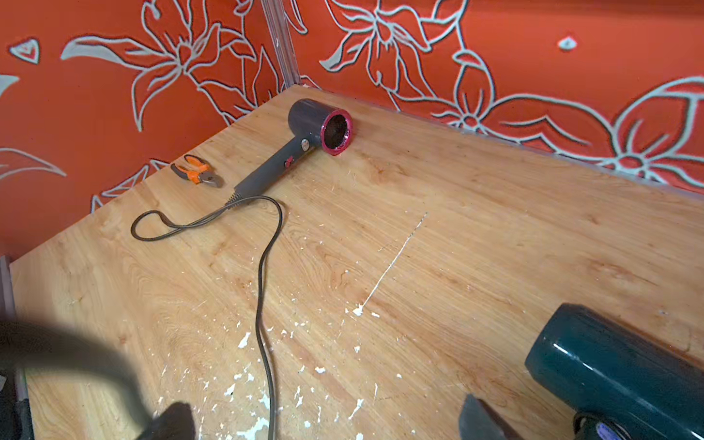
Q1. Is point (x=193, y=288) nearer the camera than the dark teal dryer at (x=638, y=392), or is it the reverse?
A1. dark teal dryer at (x=638, y=392)

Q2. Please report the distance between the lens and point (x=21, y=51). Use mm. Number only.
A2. 506

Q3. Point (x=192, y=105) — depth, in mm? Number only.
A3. 741

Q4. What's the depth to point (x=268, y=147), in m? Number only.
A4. 0.673

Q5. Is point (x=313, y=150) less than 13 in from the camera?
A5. No

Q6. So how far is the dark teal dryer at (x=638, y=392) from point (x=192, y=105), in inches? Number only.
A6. 33.1

